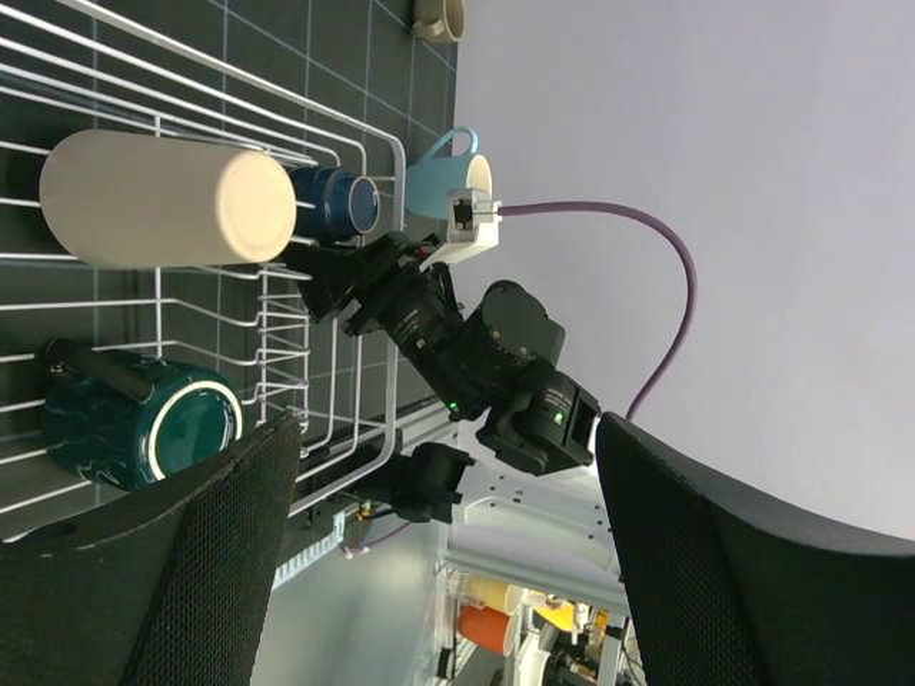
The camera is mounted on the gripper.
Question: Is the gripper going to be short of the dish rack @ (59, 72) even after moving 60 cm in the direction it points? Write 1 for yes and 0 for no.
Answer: 0

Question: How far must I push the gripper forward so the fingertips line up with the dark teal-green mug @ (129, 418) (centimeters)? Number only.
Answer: 8.8

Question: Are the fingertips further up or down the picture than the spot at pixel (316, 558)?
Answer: up

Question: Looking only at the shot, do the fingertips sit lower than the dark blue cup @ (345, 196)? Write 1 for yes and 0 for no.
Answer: 1

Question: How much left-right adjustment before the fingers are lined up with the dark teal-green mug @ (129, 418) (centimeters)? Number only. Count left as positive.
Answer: 18.0

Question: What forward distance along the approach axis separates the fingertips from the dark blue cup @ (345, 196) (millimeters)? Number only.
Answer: 319

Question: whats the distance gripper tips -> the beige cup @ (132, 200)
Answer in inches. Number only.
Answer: 10.0

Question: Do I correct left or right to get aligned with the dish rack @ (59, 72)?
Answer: left

